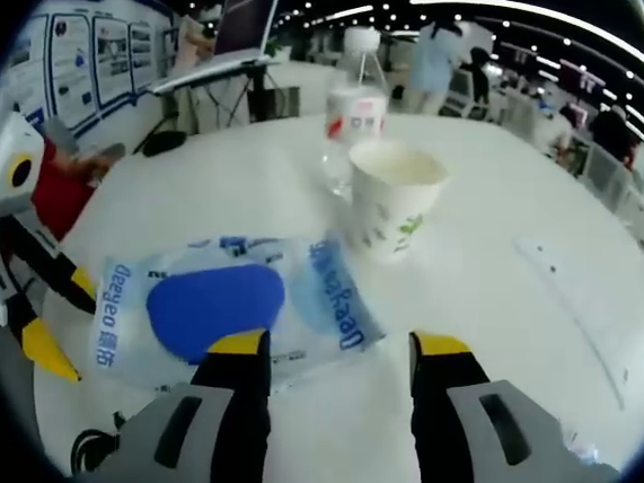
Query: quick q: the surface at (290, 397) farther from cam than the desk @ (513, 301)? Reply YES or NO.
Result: NO
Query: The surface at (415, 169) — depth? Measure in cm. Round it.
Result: Depth: 16 cm.
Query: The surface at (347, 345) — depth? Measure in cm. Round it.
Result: Close to 13 cm.
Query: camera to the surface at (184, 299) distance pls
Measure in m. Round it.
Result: Close to 0.15 m.
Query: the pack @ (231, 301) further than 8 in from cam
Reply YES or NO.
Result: NO
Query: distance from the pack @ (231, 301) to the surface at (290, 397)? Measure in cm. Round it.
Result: My estimate is 7 cm.
